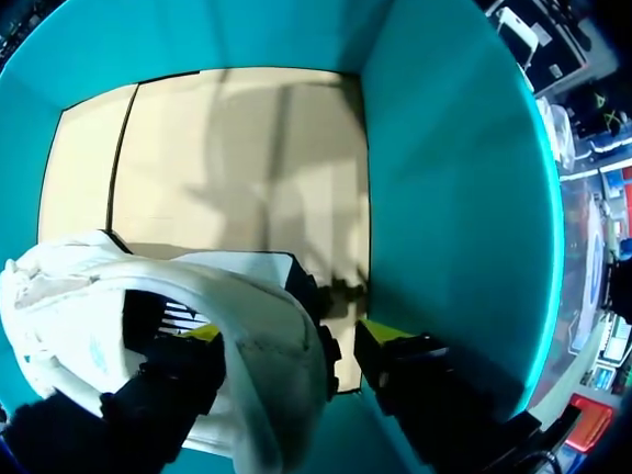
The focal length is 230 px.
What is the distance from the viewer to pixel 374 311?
0.15 meters

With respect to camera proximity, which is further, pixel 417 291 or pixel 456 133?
pixel 417 291

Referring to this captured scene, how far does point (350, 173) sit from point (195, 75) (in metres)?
0.17

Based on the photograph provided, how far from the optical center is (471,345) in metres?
0.07

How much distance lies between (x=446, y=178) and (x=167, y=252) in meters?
0.18

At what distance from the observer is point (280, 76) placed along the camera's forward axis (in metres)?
0.16

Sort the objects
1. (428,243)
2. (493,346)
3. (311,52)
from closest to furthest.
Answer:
(493,346) → (428,243) → (311,52)

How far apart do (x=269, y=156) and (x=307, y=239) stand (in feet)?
0.22

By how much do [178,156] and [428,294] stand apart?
0.19 meters

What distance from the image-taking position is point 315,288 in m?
0.16

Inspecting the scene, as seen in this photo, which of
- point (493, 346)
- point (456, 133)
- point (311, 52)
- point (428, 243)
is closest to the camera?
point (493, 346)

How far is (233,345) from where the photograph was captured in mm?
66

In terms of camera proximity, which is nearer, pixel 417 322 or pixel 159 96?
pixel 417 322

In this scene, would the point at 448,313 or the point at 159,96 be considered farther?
the point at 159,96

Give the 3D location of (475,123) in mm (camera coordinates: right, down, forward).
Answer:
(59, -42, 63)

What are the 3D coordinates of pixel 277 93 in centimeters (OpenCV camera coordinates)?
(-3.1, -11.7, 16.3)

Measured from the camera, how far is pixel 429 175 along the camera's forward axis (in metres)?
0.10

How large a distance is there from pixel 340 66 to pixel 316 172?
10.4 cm

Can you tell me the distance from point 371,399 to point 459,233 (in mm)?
138

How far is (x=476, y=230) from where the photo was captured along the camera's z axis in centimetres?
6.9

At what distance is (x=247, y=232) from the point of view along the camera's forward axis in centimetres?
15.6

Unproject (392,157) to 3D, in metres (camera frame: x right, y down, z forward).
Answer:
(0.048, -0.049, 0.134)

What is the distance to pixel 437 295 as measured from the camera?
0.297ft
